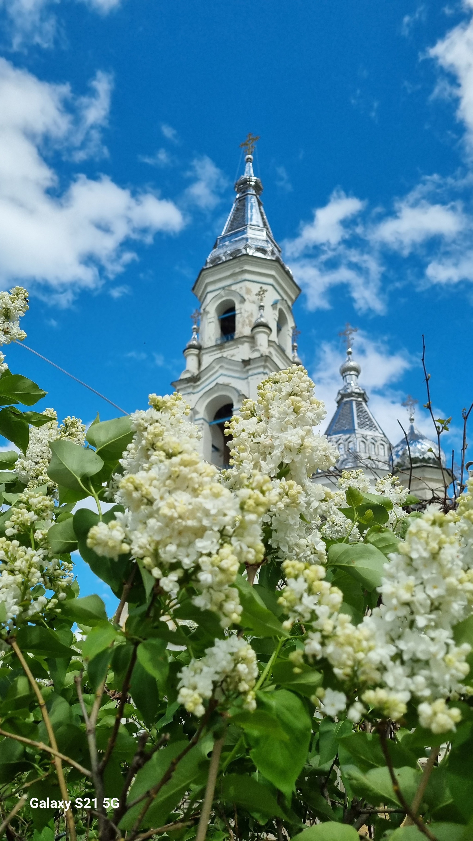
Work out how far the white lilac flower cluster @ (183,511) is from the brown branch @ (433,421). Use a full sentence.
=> The estimated distance from the brown branch @ (433,421) to the white lilac flower cluster @ (183,511) is 39.5cm.
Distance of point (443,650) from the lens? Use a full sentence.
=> From where the picture was taken, point (443,650) is about 52.3cm away.
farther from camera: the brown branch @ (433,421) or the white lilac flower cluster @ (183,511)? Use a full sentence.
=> Between the brown branch @ (433,421) and the white lilac flower cluster @ (183,511), the one lying at greater depth is the brown branch.
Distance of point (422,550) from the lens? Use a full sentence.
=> The estimated depth of point (422,550) from the camera is 53.1cm.
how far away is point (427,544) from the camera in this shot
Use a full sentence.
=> Point (427,544) lies at roughly 53.3cm from the camera.
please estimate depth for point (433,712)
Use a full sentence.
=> The image puts point (433,712) at a depth of 52.0cm.
